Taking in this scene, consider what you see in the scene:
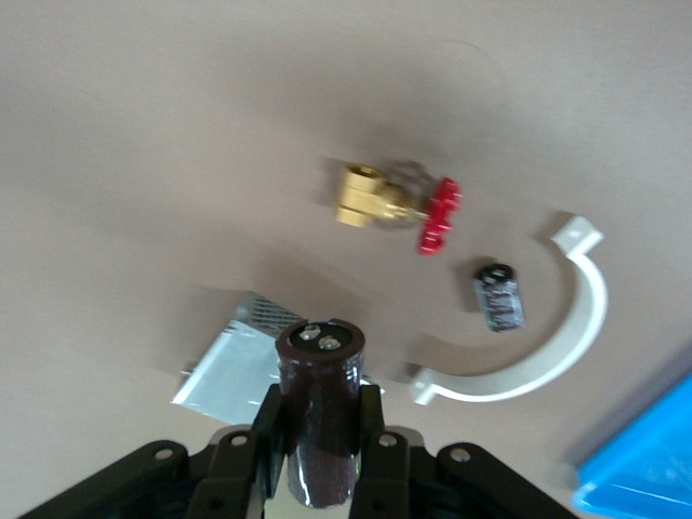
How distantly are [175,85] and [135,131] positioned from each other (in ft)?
0.125

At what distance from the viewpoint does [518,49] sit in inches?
9.70

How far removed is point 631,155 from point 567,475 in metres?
0.386

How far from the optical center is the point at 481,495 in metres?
0.094

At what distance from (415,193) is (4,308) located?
30.9 centimetres

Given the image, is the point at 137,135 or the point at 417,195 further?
the point at 417,195

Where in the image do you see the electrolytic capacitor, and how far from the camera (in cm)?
(321, 412), 13.1 cm

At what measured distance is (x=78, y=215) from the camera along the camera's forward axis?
274 mm

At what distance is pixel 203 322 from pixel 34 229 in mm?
129

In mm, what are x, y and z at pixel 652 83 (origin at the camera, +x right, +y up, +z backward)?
(192, 115, -264)

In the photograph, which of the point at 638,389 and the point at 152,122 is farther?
the point at 638,389

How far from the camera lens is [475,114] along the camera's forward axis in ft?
0.866

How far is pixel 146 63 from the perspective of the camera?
232mm

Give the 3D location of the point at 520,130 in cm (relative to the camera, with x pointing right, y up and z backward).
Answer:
(11.1, 8.7, -27.1)

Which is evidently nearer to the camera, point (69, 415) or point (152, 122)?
point (152, 122)

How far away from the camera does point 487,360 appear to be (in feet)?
1.242

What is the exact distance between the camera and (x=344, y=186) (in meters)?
0.280

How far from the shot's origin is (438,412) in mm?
410
